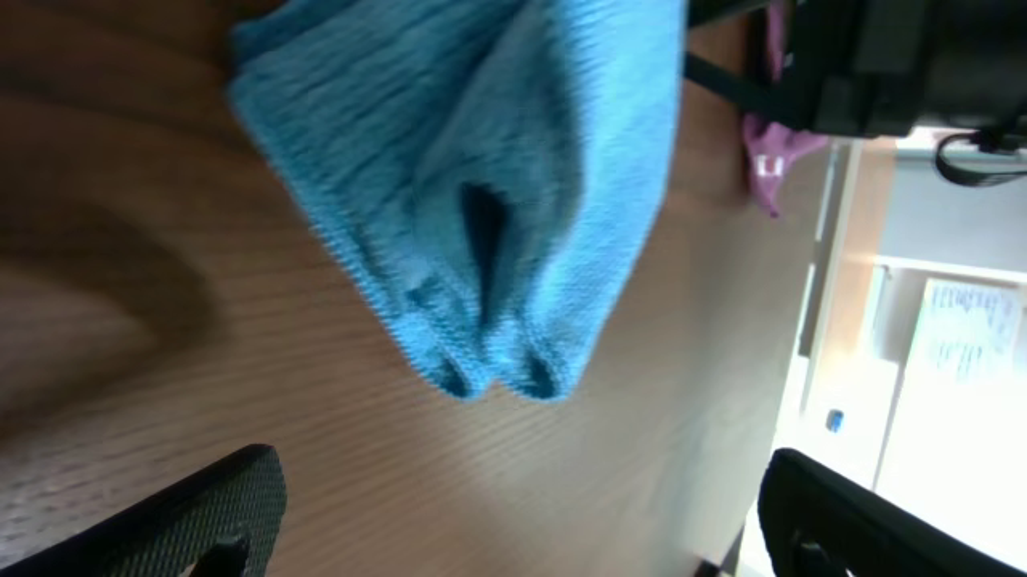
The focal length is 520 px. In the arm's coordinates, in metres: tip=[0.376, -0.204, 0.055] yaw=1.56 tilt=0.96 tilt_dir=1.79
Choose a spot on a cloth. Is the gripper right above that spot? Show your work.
Cloth: pixel (458, 121)
Spot straight below the gripper: (304, 380)
Gap right in the picture ~ 0.024 m
Gap up in the picture ~ 0.063 m
Picture right, in the arm's axes = (cos(yaw), sin(yaw)) = (cos(1.56), sin(1.56)) = (0.011, 1.000)
Picture up, in the arm's axes = (-sin(yaw), cos(yaw)) = (-1.000, 0.011)
Move = gap right * picture right + gap up * picture up = 0.024 * (0.011, 1.000) + 0.063 * (-1.000, 0.011) = (-0.063, 0.025) m
Target = tip + move = (0.376, -0.204) + (-0.063, 0.025) = (0.313, -0.179) m
Length of the move = sqrt((-0.063)**2 + 0.025**2) = 0.068 m
Lined up (within 0.02 m)? 0.068 >= 0.02, so no
